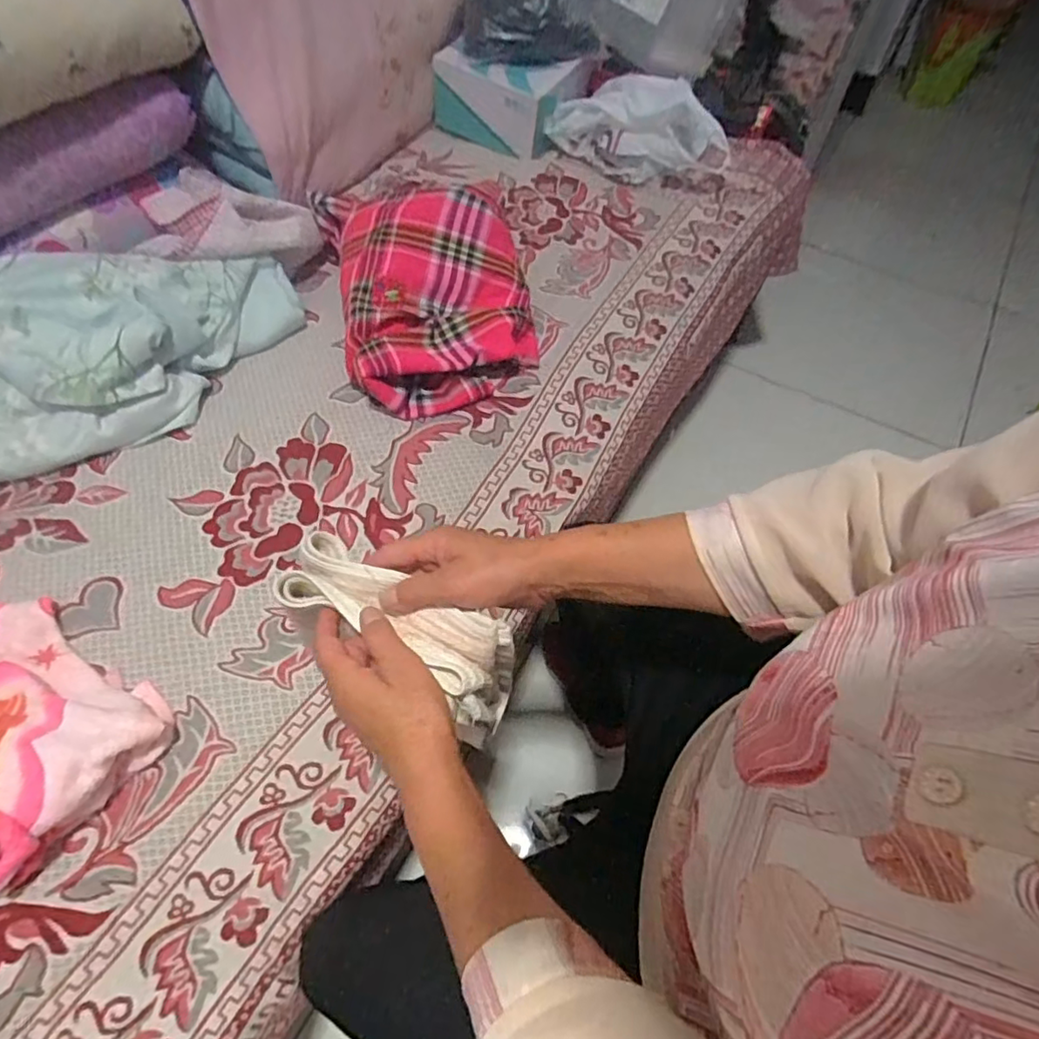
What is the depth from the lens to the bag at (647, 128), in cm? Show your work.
Opposite edges: (546, 137), (719, 123)
Real span across the line of sight ~ 30.3 cm
Span in pixels = sqrt((719 - 546)**2 + (137 - 123)**2) = 174 px
Focal length ~ 590 px
Distance = focal length * real span / span in pixels = 590 * 30.3 / 174 = 102.7 cm
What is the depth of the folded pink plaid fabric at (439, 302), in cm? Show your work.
Opposite edges: (410, 189), (455, 412)
Real span across the line of sight ~ 32.1 cm
Span in pixels = sqrt((455 - 410)**2 + (412 - 189)**2) = 227 px
Distance = focal length * real span / span in pixels = 590 * 32.1 / 227 = 83.4 cm
